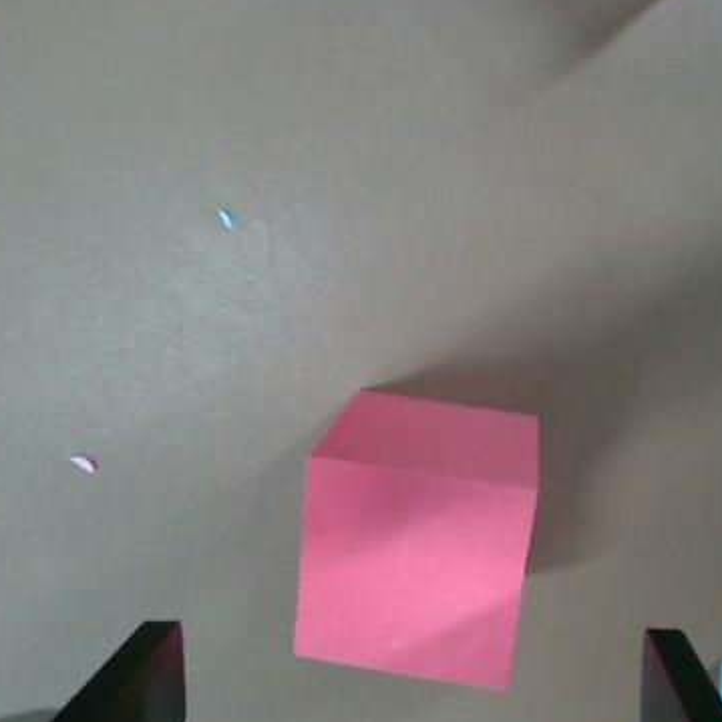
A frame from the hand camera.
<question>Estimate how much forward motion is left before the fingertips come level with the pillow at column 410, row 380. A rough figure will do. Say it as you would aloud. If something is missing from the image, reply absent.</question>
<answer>absent</answer>
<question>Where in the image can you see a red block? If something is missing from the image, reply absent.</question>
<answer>column 417, row 535</answer>
